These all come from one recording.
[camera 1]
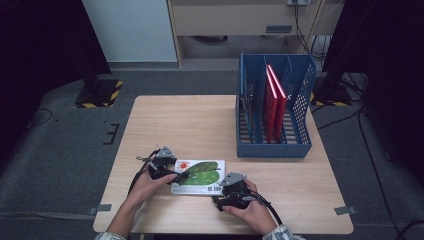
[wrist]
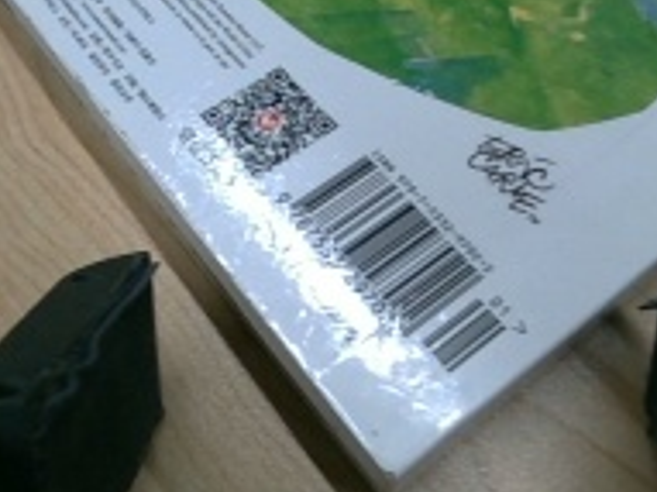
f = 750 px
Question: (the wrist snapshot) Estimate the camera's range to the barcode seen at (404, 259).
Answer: 0.102 m

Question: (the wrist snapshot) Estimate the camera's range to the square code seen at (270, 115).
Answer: 0.113 m

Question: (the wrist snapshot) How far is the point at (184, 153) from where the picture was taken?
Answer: 0.111 m

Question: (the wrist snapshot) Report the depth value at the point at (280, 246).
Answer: 0.104 m

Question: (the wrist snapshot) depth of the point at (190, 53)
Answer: 0.119 m

